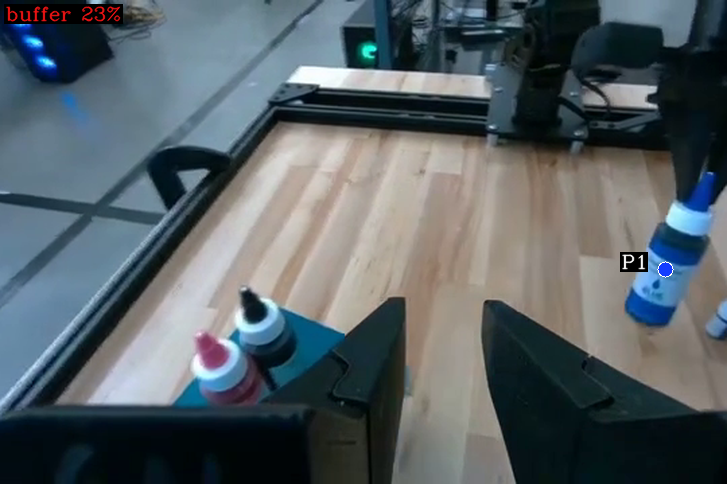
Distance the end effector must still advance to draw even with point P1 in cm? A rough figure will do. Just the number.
19
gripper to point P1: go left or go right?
right
